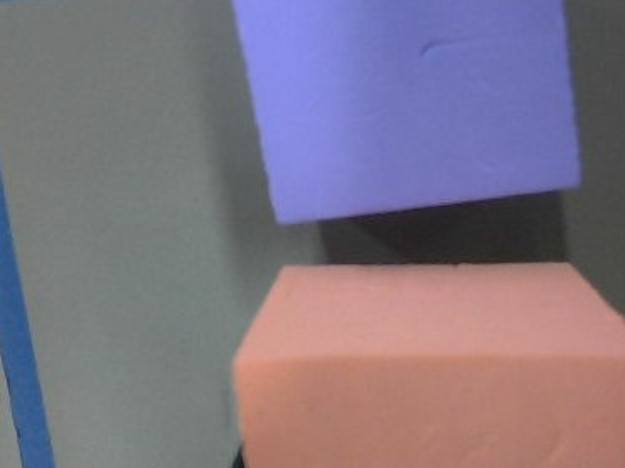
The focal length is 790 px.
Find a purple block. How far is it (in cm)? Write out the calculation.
Position in the image: (403, 37)
Edge pixels: (247, 65), (565, 26)
Apparent size = sqrt((565 - 247)**2 + (65 - 26)**2) = 320 px
Physical size ~ 5.9 cm
Depth = focal length * physical size / apparent size = 790 * 5.9 / 320 = 14.6 cm
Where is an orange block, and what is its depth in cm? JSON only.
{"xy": [448, 452], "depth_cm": 11.8}
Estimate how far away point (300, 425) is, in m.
0.12
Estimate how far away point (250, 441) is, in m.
0.12
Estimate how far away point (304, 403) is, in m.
0.12
